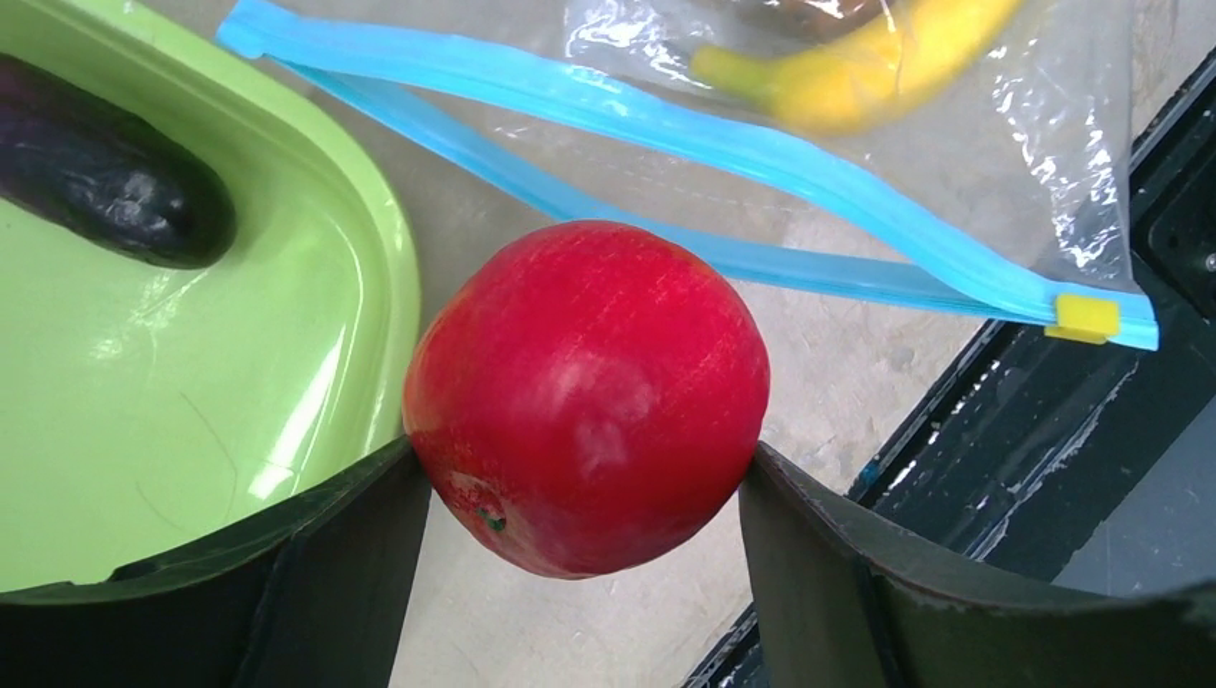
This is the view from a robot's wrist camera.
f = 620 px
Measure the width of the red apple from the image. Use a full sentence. A grasp on the red apple requires a jaw opening of about 3 inches.
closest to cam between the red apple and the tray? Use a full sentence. Depth-wise, of the red apple and the tray, the nearer is the red apple.
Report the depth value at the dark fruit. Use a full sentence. Measured from the camera, the dark fruit is 8 inches away.
